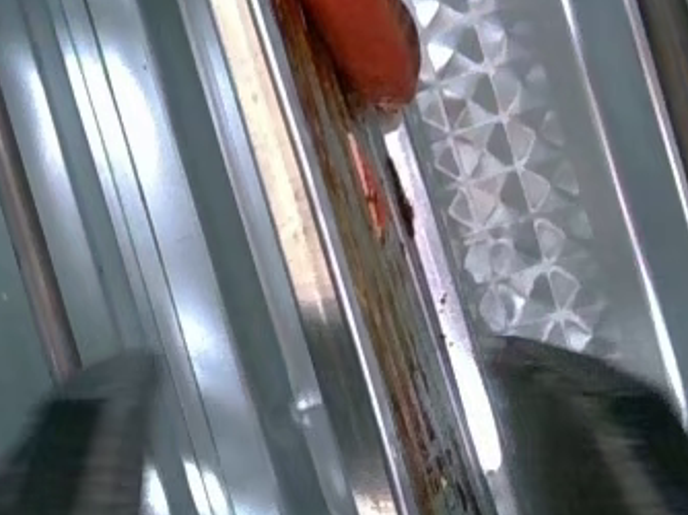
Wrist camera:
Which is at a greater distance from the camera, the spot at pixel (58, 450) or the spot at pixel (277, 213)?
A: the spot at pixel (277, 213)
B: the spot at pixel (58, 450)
A
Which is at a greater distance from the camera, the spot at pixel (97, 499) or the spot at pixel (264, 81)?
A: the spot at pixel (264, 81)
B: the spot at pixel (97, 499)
A
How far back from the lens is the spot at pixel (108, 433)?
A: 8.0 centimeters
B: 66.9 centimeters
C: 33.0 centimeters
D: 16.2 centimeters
A
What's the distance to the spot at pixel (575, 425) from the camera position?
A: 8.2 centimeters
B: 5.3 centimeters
A
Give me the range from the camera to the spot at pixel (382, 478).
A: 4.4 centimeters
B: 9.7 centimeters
B
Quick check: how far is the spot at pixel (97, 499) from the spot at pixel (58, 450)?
0.8 centimeters.
